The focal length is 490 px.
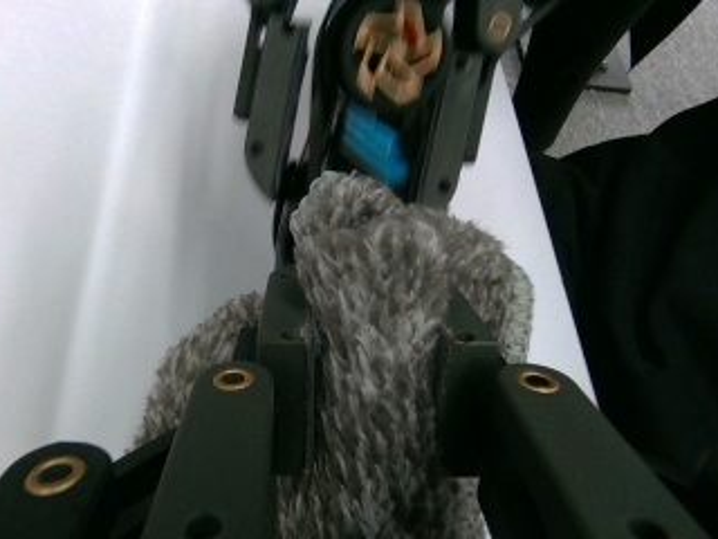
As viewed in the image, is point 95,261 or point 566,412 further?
point 95,261

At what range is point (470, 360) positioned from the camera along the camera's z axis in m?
0.077

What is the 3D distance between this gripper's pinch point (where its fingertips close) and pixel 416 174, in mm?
34

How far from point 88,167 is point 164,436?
18.2 cm

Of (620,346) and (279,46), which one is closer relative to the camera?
(279,46)

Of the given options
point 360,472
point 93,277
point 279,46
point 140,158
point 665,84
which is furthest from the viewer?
point 665,84

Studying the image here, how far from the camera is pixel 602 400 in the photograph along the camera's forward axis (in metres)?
0.292

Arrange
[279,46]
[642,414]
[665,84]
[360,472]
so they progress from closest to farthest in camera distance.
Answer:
[360,472] → [279,46] → [642,414] → [665,84]

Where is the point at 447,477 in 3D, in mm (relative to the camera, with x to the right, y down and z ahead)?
(14, 33, 79)

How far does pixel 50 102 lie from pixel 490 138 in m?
0.222

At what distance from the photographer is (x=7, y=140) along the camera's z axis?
207mm

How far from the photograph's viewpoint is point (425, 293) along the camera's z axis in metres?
0.083

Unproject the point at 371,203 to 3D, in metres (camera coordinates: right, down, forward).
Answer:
(0.002, -0.012, 0.088)

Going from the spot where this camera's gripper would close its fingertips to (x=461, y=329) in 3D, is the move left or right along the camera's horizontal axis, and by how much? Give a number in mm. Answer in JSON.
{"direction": "right", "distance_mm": 18}

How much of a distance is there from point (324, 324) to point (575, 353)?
6.82 inches

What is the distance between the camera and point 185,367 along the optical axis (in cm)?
9.1

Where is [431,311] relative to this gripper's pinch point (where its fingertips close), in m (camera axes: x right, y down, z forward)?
(0.013, -0.001, -0.031)

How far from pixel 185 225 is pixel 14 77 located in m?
0.119

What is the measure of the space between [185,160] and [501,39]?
6.13 inches

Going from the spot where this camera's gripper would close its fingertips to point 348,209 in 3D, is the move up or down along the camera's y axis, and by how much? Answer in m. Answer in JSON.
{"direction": "up", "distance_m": 0.018}

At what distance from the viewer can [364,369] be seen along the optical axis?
0.258 feet

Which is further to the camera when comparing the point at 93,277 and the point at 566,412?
the point at 93,277

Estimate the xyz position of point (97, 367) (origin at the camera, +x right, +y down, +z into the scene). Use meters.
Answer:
(-0.100, 0.037, 0.176)

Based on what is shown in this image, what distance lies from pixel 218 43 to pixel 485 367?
0.243 metres

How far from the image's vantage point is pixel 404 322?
81 mm

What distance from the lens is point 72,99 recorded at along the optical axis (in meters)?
0.223

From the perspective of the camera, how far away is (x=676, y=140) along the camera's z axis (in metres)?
0.382
